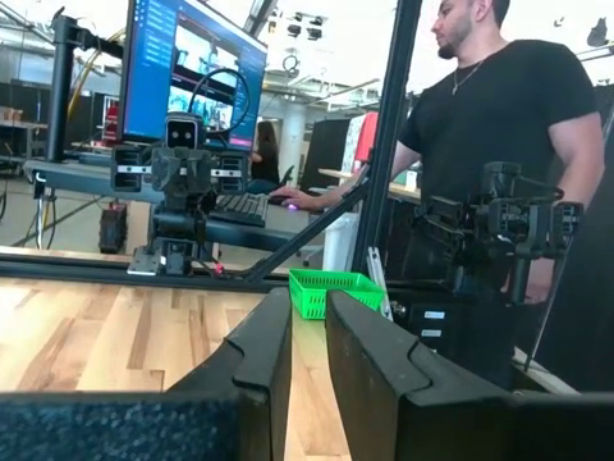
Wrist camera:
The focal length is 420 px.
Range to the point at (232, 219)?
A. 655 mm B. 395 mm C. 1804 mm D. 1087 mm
D.
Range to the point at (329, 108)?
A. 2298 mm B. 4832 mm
B.
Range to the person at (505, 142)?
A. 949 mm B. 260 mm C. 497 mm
A.
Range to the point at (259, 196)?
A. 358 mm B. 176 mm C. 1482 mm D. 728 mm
C.
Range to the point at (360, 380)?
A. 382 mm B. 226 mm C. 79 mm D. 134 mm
C.
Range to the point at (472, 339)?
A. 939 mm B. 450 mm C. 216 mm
A.
